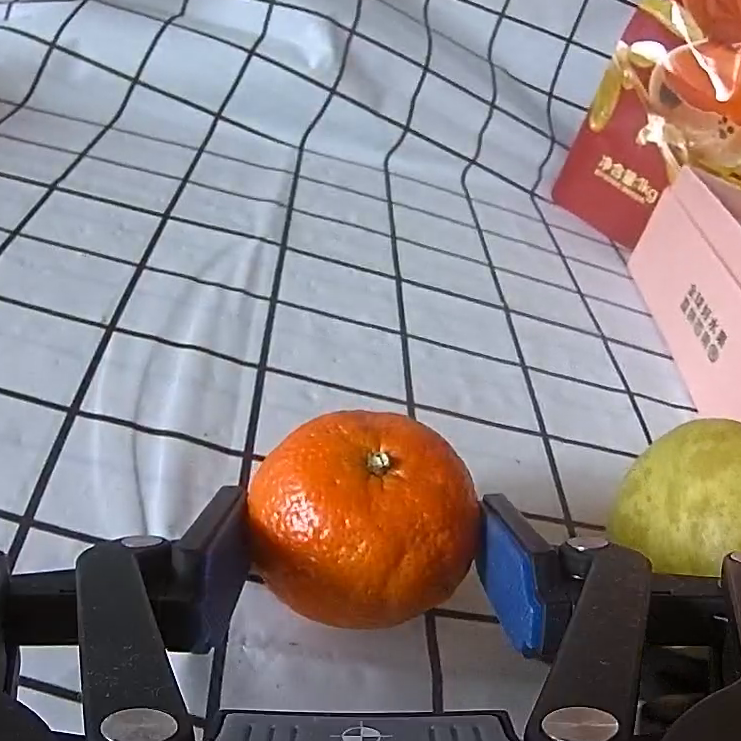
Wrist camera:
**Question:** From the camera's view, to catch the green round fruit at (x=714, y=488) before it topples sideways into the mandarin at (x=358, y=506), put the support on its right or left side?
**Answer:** Left

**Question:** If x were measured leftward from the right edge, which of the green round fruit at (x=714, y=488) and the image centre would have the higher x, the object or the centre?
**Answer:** The centre

